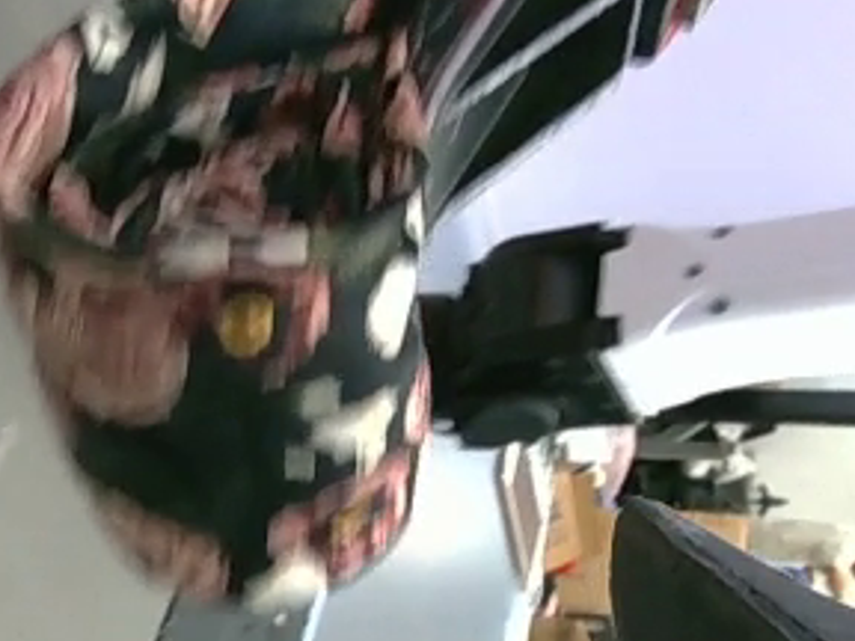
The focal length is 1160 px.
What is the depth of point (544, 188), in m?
0.84
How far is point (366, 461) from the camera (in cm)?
16.5
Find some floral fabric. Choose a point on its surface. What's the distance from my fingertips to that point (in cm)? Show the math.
Where the fingertips would meet: pixel (266, 528), depth ~ 14.9 cm
Floral fabric: pixel (200, 167), depth ~ 18.4 cm
Ahead = object depth - fingertip depth = 18.4 - 14.9 = 3.5 cm
Right of the fingertips ~ -1.0 cm
Down from the fingertips ~ -5.3 cm
Distance = sqrt(ahead**2 + right**2 + down**2) = sqrt(3.5**2 + (-1.0)**2 + (-5.3)**2) = 6.4 cm
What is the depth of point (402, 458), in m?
0.17
